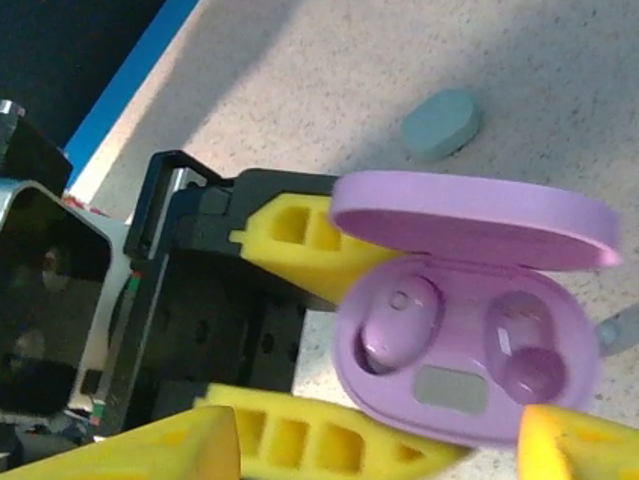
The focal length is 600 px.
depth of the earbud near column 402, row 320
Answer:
5.2 in
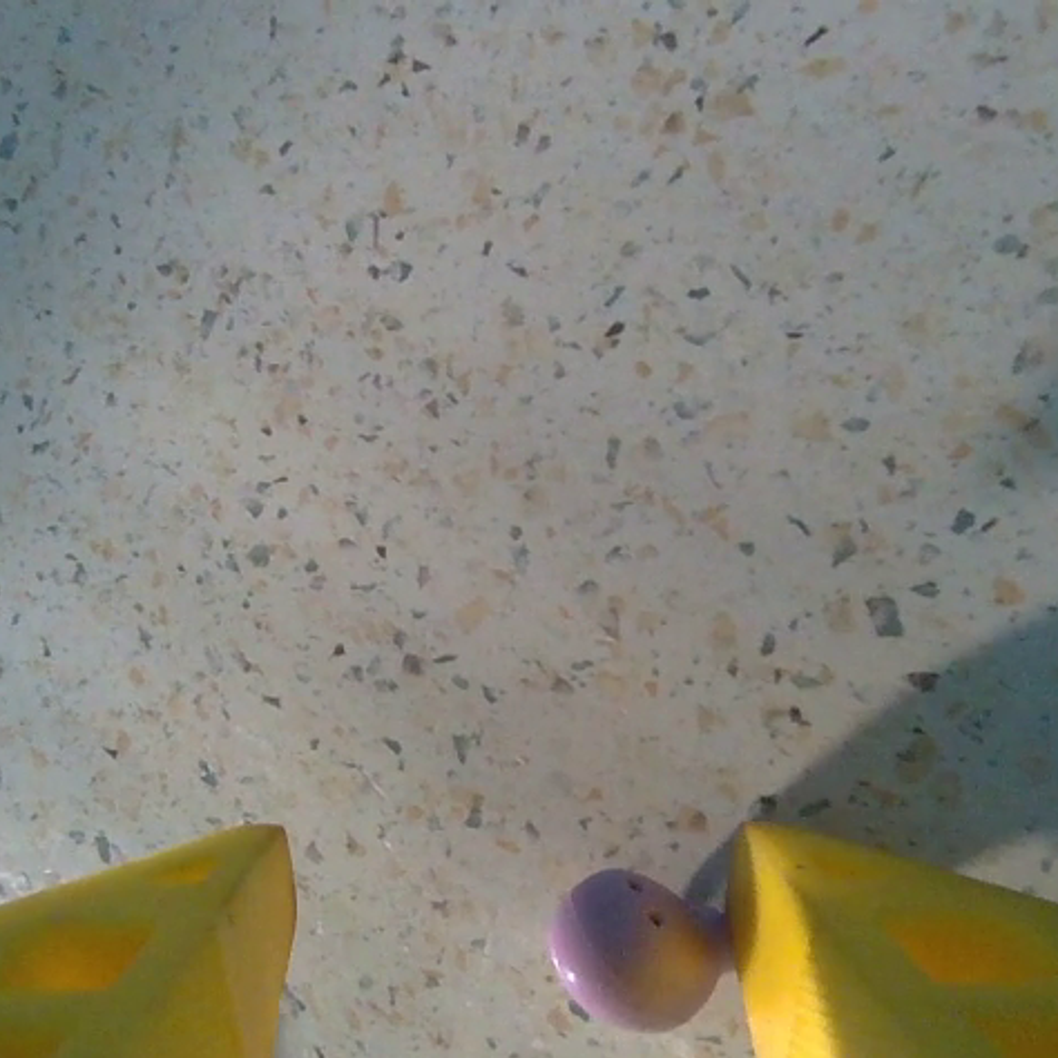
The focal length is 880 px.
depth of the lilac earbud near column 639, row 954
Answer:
3.6 in
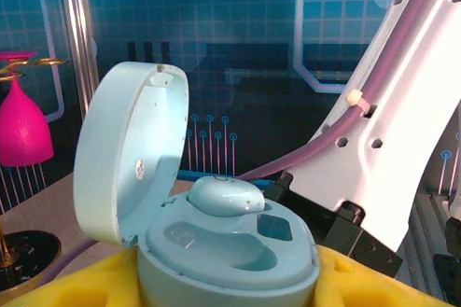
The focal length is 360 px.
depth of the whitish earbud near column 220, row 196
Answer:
3.5 in
